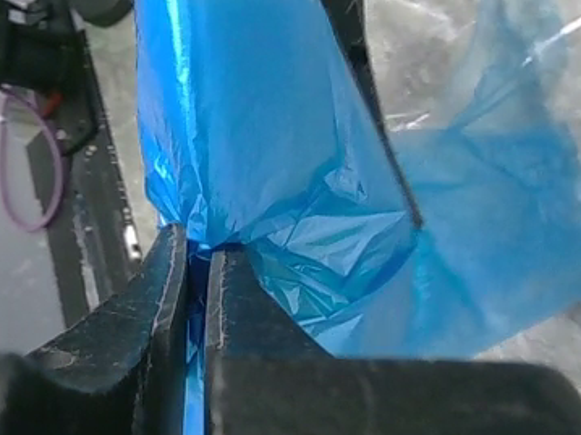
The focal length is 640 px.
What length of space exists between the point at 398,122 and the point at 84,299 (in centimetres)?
34.0

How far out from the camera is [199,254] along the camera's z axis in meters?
0.125

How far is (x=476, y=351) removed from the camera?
0.367 m

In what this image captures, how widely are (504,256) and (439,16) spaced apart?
0.497 ft

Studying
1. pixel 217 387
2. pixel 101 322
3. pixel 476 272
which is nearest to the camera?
pixel 217 387

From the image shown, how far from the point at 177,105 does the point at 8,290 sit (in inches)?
23.66

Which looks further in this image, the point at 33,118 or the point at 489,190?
the point at 33,118

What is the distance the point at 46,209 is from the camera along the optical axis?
2.060 feet

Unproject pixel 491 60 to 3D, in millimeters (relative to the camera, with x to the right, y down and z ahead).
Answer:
(116, -92, 376)

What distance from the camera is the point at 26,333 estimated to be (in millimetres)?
633

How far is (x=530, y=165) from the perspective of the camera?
0.360 m

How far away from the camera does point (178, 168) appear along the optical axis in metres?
0.134

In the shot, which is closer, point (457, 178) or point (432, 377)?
point (432, 377)

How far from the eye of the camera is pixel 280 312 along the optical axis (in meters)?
0.095

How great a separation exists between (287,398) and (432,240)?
0.344 m

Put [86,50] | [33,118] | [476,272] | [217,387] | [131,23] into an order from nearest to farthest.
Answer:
[217,387]
[476,272]
[131,23]
[86,50]
[33,118]

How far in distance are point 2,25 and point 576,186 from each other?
0.480 meters

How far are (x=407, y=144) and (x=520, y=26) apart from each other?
93mm

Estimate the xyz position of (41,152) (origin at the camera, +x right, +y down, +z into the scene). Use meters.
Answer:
(-0.260, -0.067, 0.641)

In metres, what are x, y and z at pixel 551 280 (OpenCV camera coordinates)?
(0.134, 0.032, 0.348)

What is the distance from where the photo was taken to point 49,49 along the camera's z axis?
1.940 feet

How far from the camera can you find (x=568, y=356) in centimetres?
34.7

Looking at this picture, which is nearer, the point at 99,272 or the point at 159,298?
the point at 159,298
